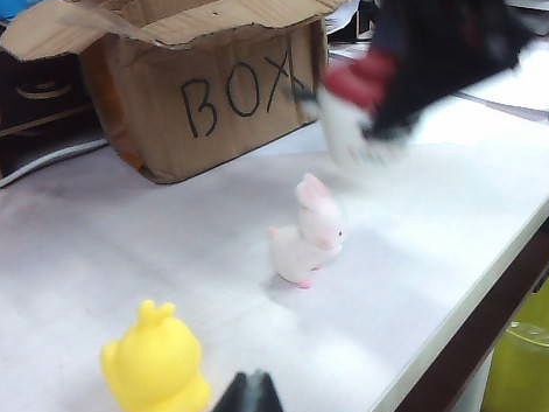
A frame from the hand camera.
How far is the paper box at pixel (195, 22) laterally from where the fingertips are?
left 67 mm
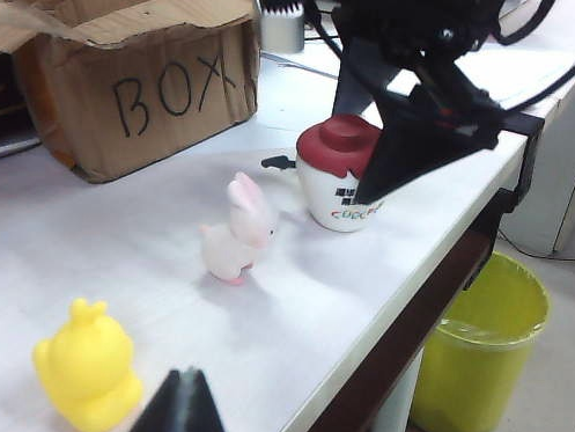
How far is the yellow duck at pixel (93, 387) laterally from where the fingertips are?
left 55 mm
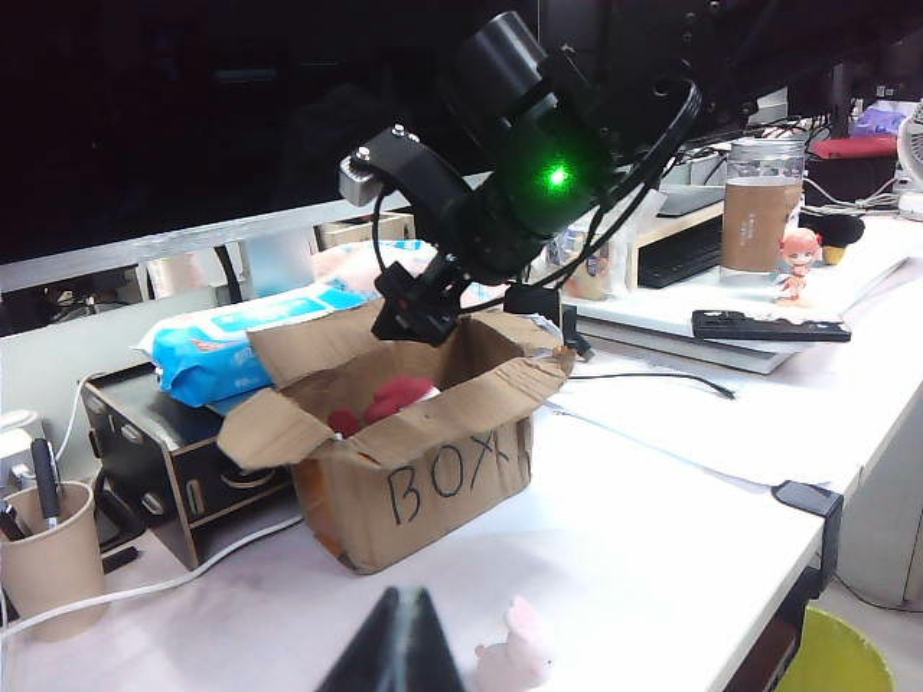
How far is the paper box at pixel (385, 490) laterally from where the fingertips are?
left 61 mm
